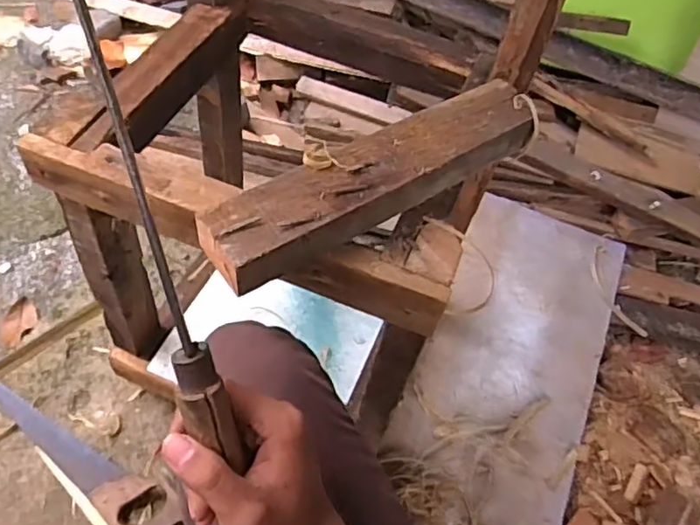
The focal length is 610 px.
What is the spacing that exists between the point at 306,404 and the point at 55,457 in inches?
25.42

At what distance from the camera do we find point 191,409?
333 mm

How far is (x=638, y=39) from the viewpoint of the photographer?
1445mm

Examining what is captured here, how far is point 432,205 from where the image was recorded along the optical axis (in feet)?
1.728

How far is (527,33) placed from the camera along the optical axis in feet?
1.842

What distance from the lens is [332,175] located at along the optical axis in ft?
1.599

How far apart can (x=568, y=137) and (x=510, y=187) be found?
22.8 cm

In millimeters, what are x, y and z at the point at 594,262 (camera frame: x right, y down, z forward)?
(437, -5, 1109)

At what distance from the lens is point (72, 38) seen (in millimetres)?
1418

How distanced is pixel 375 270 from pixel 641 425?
0.740 m

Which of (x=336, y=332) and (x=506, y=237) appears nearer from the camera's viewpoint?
(x=336, y=332)

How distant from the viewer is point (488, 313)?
3.470ft

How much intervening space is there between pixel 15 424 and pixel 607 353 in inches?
38.12

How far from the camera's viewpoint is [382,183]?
1.581ft

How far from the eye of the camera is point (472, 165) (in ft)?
1.786

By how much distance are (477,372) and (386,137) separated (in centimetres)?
61.1

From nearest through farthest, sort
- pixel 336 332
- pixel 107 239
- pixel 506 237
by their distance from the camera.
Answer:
pixel 107 239 → pixel 336 332 → pixel 506 237

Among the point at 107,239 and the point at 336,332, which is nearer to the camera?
the point at 107,239

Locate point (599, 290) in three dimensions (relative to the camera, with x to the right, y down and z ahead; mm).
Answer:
(434, 44, 1085)

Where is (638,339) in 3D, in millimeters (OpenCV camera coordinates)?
(498, 128, 1085)

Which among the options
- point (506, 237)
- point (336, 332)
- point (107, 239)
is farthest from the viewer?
point (506, 237)

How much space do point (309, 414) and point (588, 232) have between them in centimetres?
88.0
